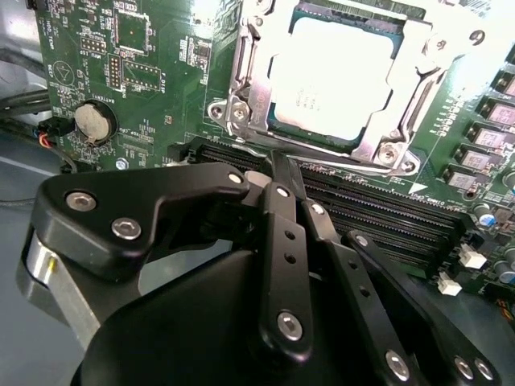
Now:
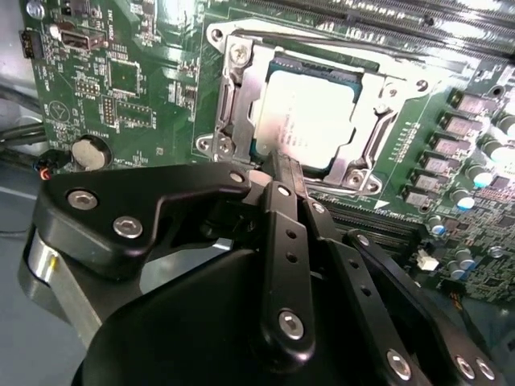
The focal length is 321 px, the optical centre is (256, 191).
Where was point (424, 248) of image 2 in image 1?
[468, 242]
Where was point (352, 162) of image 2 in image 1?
[386, 134]
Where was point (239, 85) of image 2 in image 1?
[258, 38]
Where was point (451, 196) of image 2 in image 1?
[504, 180]
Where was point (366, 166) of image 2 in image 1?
[402, 140]
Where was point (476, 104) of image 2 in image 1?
out of view
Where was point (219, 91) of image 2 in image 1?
[235, 46]
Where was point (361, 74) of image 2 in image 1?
[403, 22]
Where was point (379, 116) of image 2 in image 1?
[422, 76]
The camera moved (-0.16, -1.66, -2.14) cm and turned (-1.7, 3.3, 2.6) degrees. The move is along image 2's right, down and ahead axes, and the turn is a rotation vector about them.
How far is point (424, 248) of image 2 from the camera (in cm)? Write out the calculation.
In image 1: (468, 242)
Lens distortion: small
With the camera's turn undone = (468, 242) rotated by (1.7, -3.3, -2.6) degrees = (443, 222)
Parallax in y = 222 - 248 = -26 px
Pixels from centre = 222 - 191 = 31 px
Depth = (focal length · move down - pixels from centre · move ahead) / parallax = (321 · (-1.66) - 31 · (-2.14)) / (-26) = (-532.86 - (-66.34)) / (-26) = -466.52 / (-26) = 17.9 cm
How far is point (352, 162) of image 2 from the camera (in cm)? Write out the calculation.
In image 1: (386, 134)
Lens distortion: small
With the camera's turn undone = (386, 134) rotated by (1.7, -3.3, -2.6) degrees = (363, 120)
Parallax in y = 120 - 162 = -42 px
Pixels from centre = 120 - 191 = -71 px
Depth = (focal length · move down - pixels from centre · move ahead) / parallax = (321 · (-1.66) - (-71) · (-2.14)) / (-42) = (-532.86 - 151.94) / (-42) = -684.8 / (-42) = 16.3 cm
